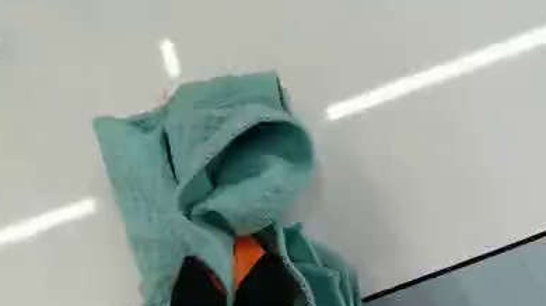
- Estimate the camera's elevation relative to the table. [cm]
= 21.5
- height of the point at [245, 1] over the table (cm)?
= 0.0
